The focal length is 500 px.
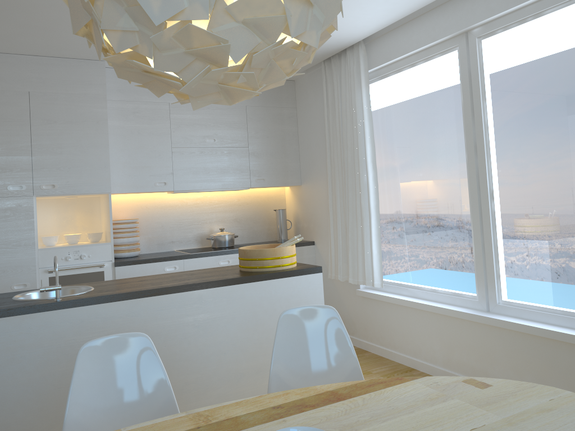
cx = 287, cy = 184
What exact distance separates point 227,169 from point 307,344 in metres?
3.05

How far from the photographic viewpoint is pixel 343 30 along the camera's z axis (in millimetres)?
3944

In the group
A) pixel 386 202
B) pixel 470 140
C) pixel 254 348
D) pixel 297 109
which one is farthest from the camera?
pixel 297 109

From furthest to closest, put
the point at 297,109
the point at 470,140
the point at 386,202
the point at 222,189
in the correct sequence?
the point at 297,109 > the point at 222,189 > the point at 386,202 > the point at 470,140

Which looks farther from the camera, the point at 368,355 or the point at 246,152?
the point at 246,152

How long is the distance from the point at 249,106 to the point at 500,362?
3.29 metres

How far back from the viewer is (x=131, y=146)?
459cm

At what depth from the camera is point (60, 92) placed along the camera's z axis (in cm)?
415

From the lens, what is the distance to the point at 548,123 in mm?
2950

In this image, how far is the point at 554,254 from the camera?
295 cm

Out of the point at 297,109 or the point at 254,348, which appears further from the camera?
the point at 297,109

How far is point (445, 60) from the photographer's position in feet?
12.0

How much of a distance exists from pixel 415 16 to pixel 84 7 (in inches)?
127

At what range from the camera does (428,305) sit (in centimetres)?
369

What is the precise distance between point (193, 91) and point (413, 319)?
11.0 ft

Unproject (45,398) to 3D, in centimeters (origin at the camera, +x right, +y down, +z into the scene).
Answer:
(-116, 102, 237)

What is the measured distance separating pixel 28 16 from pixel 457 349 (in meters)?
3.71

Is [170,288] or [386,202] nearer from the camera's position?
[170,288]

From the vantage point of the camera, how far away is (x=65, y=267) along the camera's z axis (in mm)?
4075

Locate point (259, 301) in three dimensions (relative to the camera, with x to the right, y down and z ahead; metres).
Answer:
(-0.16, 0.69, 2.92)

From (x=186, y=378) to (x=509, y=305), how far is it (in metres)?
2.07

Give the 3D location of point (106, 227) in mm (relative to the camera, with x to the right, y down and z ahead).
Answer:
(-1637, 388, 4492)

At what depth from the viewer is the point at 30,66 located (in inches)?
160
